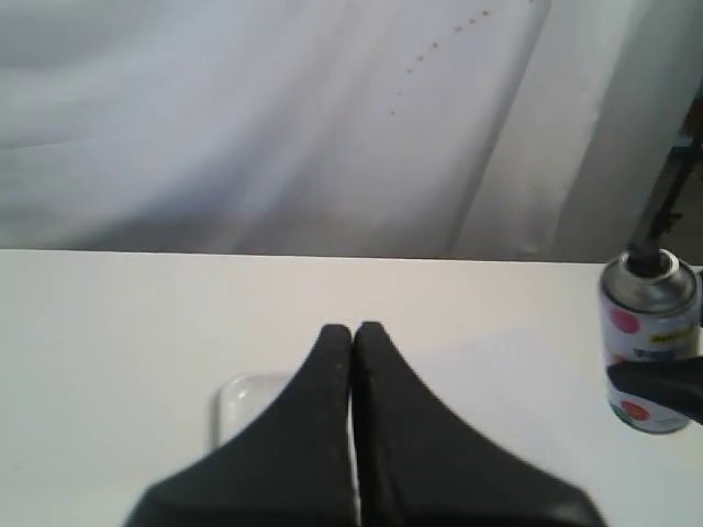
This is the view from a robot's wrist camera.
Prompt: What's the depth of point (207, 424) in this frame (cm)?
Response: The camera sees point (207, 424) at a depth of 47.1 centimeters.

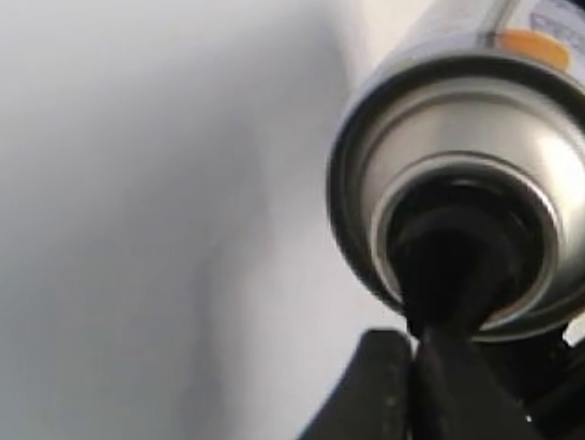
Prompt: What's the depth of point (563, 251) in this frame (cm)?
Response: The camera sees point (563, 251) at a depth of 14.9 centimeters.

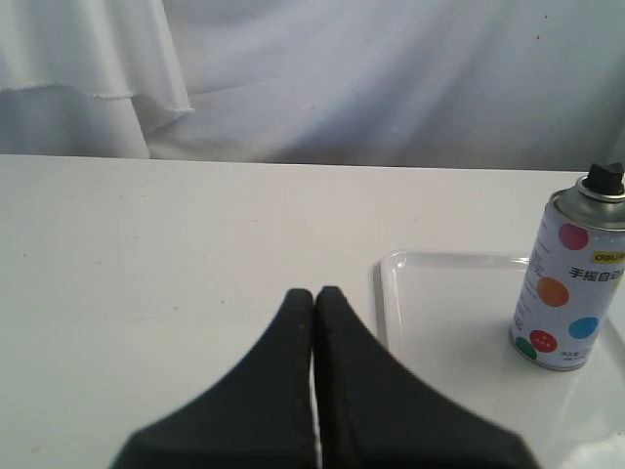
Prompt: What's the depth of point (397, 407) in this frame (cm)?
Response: The camera sees point (397, 407) at a depth of 6.6 centimeters.

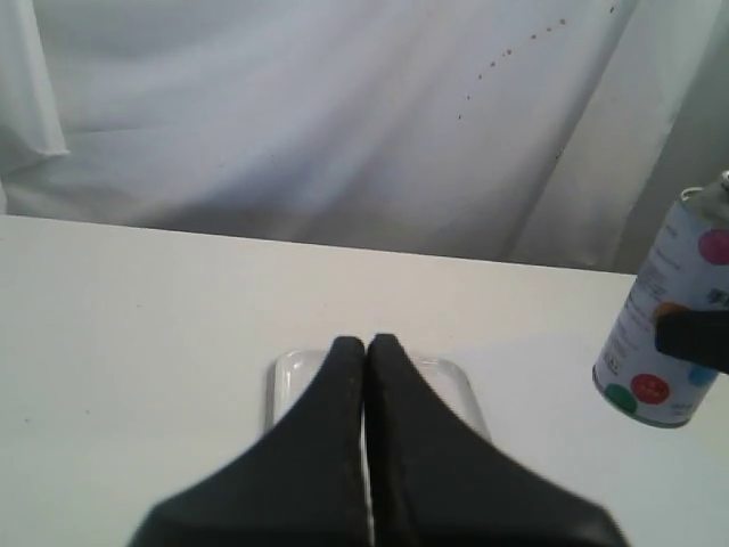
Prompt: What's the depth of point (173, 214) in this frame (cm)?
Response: The camera sees point (173, 214) at a depth of 86.7 centimeters.

